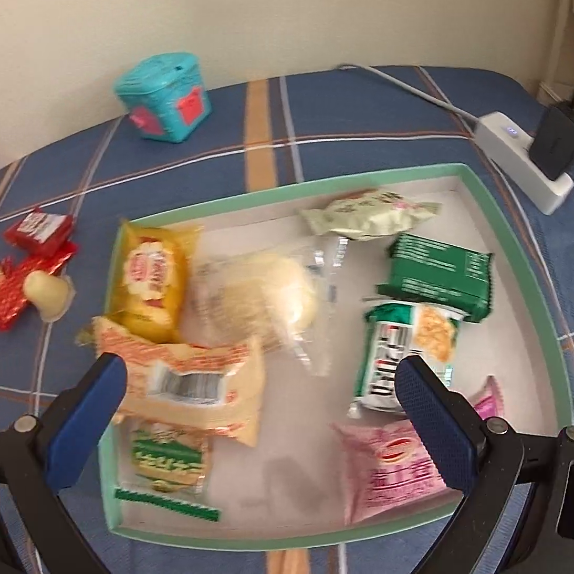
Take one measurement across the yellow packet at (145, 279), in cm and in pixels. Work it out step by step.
True size ≈ 4.6 cm
Edges: (116, 275), (185, 286)
Size in the image = √((185 - 116)² + (286 - 275)²) = 70 px
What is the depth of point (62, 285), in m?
0.257
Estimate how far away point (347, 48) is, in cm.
35.1
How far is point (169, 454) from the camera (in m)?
0.159
